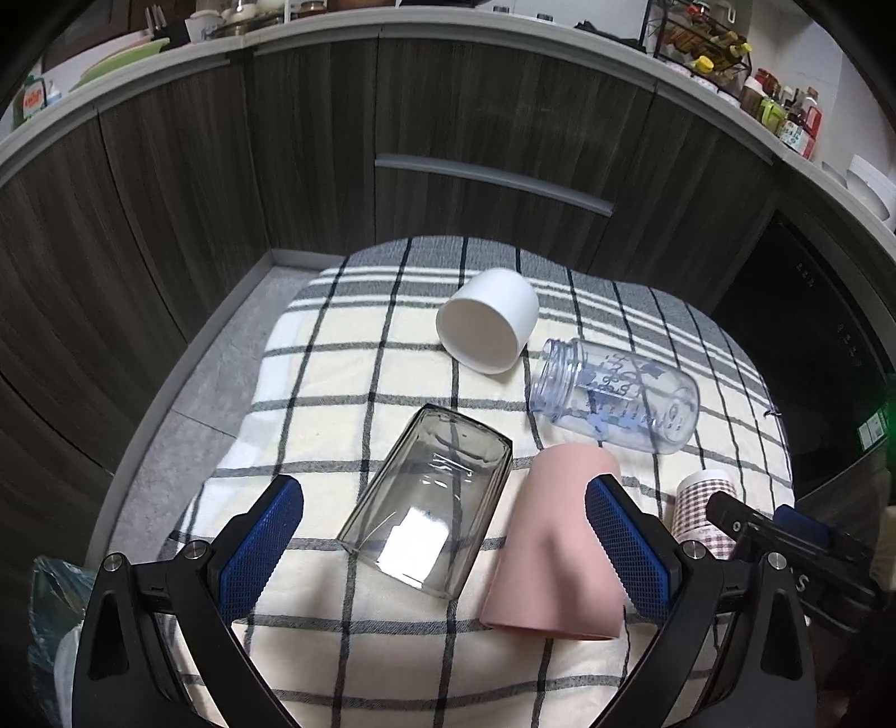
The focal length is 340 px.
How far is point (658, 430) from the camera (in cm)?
20.9
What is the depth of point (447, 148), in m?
0.660
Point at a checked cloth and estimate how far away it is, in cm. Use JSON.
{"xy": [346, 643], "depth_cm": 14.8}
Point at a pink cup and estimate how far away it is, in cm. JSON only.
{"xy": [555, 584], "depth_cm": 12.6}
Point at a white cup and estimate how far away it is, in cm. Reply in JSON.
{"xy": [486, 322], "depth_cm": 23.3}
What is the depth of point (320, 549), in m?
0.180
